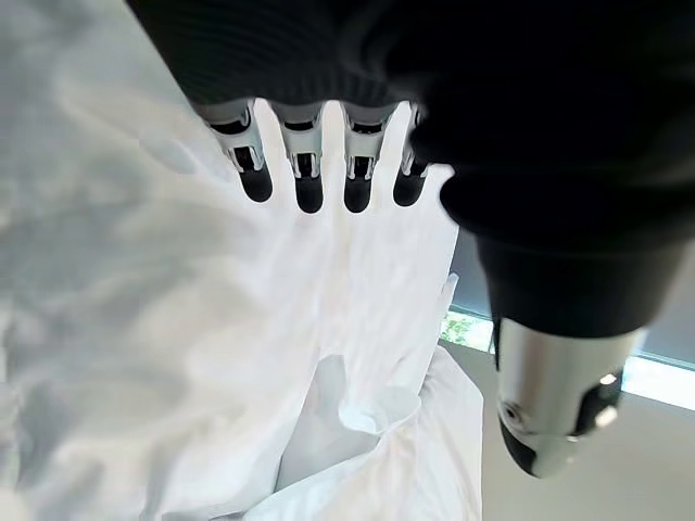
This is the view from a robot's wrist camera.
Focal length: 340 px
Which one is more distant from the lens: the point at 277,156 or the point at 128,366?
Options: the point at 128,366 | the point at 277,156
the point at 277,156
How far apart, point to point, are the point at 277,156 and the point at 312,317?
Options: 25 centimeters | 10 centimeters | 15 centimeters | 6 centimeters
15 centimeters
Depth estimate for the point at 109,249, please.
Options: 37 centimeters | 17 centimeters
17 centimeters
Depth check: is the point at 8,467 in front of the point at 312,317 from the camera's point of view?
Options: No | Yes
Yes
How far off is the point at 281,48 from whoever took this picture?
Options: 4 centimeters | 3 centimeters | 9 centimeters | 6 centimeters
6 centimeters
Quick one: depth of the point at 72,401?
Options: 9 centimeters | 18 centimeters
18 centimeters
